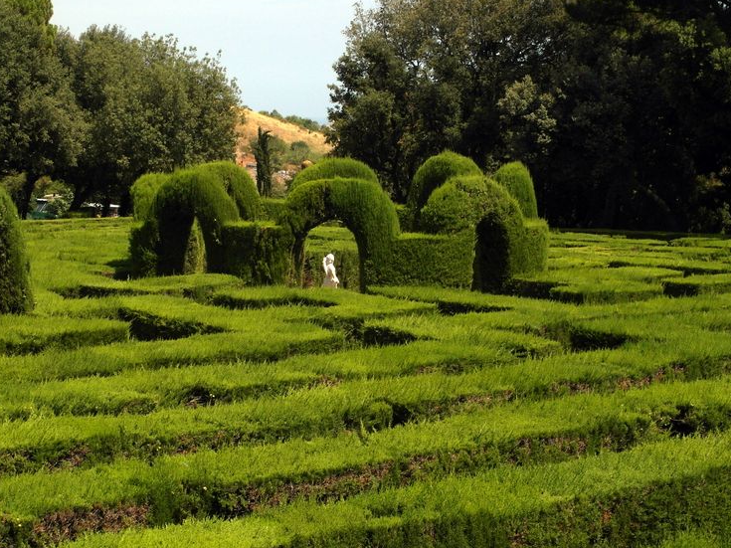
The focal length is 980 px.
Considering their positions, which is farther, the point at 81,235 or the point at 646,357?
the point at 81,235

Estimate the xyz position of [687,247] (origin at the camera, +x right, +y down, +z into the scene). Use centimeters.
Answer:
(915, -76, 2845)

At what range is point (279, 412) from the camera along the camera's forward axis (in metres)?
7.47

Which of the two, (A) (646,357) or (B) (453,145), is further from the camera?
(B) (453,145)

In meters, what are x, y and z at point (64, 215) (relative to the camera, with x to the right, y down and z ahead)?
(-17.88, -3.49, 57.19)

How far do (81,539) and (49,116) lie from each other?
44.5 meters

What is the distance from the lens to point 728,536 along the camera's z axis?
6844 mm

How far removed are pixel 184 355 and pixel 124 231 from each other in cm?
2386

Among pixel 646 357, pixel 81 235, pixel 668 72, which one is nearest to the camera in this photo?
pixel 646 357

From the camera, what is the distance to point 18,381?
8579 millimetres

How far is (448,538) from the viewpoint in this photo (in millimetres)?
5734

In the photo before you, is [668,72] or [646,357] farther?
[668,72]

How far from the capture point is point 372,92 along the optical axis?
159ft

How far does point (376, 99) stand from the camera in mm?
48216

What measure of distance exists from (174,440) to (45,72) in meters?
46.2

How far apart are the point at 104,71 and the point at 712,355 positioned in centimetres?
5357

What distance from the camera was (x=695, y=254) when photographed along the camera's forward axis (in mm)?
25459

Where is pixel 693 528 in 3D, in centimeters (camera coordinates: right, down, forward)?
(223, 173, 678)

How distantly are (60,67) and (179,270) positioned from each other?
38.9 meters

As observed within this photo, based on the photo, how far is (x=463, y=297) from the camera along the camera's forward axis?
14247 millimetres

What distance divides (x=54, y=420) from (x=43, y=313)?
535cm

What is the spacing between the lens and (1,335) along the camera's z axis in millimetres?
10042

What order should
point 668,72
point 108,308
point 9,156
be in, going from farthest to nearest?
1. point 9,156
2. point 668,72
3. point 108,308
